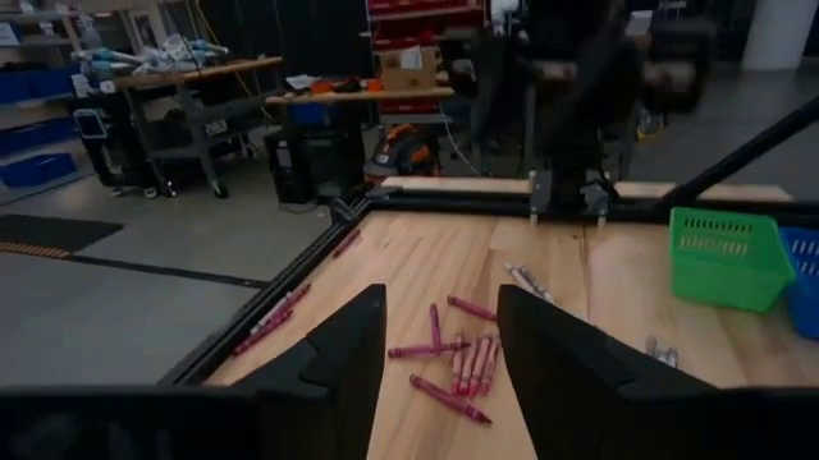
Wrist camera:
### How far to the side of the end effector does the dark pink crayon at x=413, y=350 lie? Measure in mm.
left: 9 millimeters

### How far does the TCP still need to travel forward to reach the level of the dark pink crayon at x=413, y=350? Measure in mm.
about 282 millimeters

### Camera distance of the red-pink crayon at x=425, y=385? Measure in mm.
about 405 millimeters

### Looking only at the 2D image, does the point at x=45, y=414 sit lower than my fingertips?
yes

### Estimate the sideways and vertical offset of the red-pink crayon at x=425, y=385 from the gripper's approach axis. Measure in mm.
right: 2 millimeters, down: 222 millimeters

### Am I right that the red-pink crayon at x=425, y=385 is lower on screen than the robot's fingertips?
yes

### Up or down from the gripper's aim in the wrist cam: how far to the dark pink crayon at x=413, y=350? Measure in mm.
down: 217 millimeters

